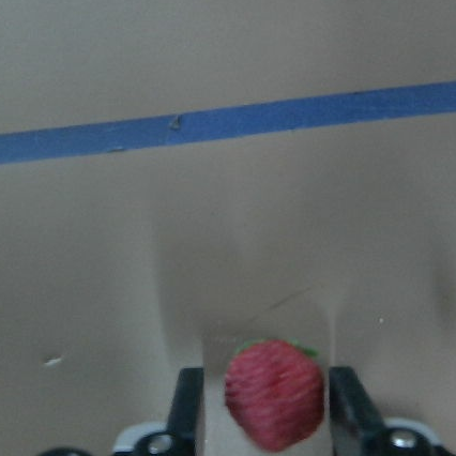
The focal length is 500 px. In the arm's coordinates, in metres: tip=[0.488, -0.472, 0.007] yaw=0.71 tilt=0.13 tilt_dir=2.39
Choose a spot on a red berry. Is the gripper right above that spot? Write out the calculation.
Red berry: pixel (273, 382)
Where the gripper would land: (266, 397)
Error right in the picture ~ 0.001 m
Error up in the picture ~ 0.009 m
Picture right, in the arm's axes = (cos(yaw), sin(yaw)) = (cos(0.71), sin(0.71)) = (0.758, 0.652)
Picture up, in the arm's axes = (-sin(yaw), cos(yaw)) = (-0.652, 0.758)
Move = error right * picture right + error up * picture up = 0.001 * (0.758, 0.652) + 0.009 * (-0.652, 0.758) = (-0.005, 0.007) m
Target = tip + move = (0.488, -0.472) + (-0.005, 0.007) = (0.483, -0.465) m
Length of the move = sqrt((-0.005)**2 + 0.007**2) = 0.009 m
Lined up (within 0.02 m)? 0.009 < 0.02, so yes
